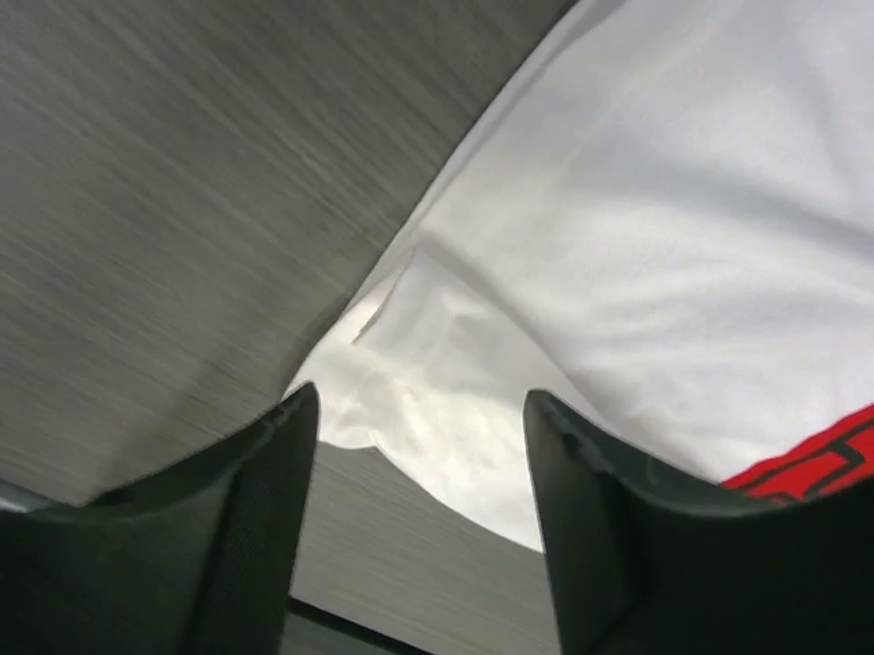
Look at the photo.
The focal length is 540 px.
- Determine whether the gripper is lined up with the cloth at (x=642, y=244) to a tolerance of 38mm.
- nope
- How far must the end effector move forward until its tips are level with the cloth at (x=642, y=244)? I need it in mm.
- 67mm
